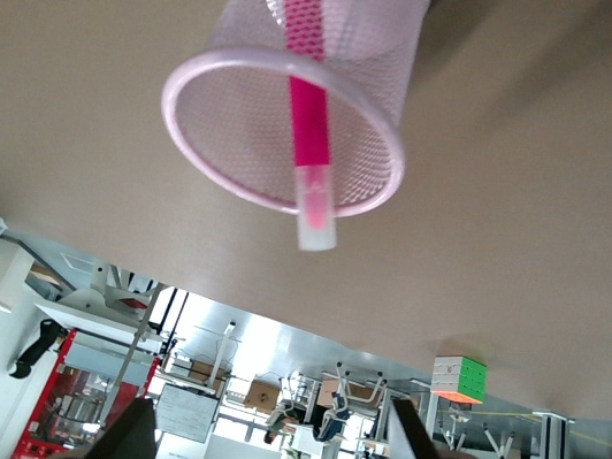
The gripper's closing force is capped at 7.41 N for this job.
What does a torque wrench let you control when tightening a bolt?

How much torque is applied

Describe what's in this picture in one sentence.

An upside-down view shows a mesh holder with a bright marker in it on a plain tabletop, with a green, orange and white block further along and a busy workshop-like room behind.

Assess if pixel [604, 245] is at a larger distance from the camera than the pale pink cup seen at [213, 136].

yep

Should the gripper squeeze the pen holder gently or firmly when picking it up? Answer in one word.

Gently

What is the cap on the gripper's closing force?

The closing force is capped at 7.41 N.

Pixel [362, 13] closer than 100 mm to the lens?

nope

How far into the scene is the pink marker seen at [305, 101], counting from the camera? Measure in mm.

about 158 mm

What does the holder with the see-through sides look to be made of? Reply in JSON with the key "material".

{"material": "metal mesh"}

